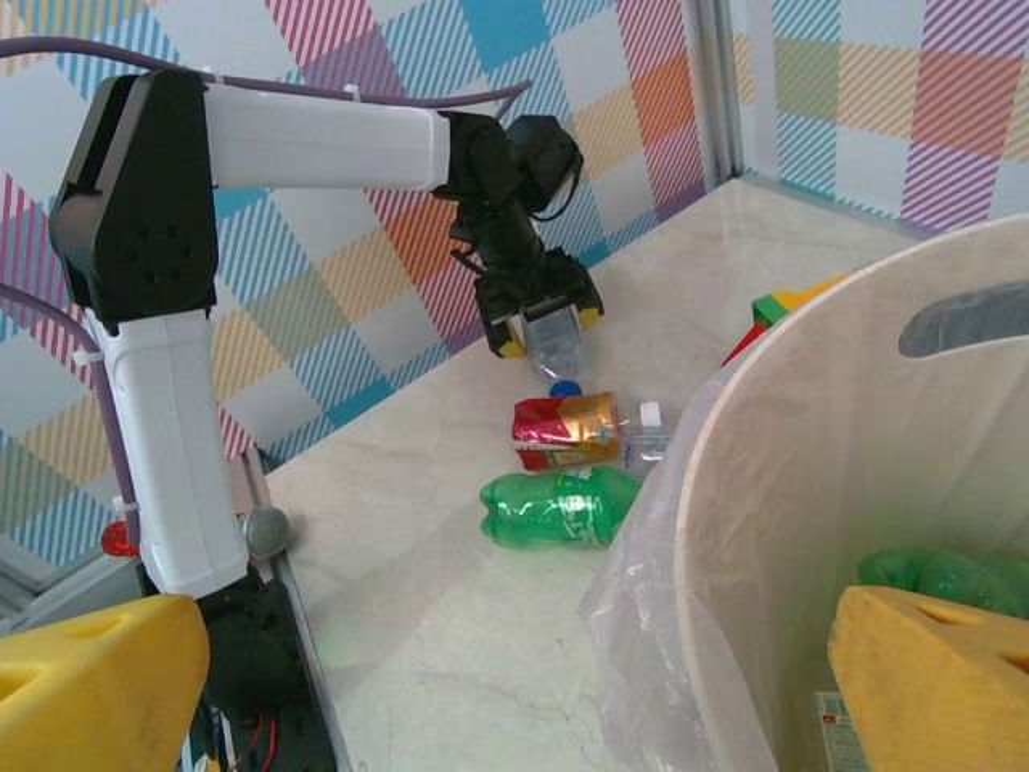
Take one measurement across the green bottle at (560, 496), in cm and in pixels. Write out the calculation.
Actual span: about 5.5 cm
Endpoints: (560, 472), (560, 542)
Apparent span = 542 - 472 = 70 px
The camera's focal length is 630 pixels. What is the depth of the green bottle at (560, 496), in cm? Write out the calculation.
Depth = focal length * actual span / apparent span = 630 * 5.5 / 70 = 49.5 cm
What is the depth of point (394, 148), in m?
0.431
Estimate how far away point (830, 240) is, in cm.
68.6
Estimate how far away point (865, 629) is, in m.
0.085
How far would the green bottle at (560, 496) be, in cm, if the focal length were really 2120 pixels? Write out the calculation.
Depth = focal length * actual span / apparent span = 2120 * 5.5 / 70 = 166.6 cm
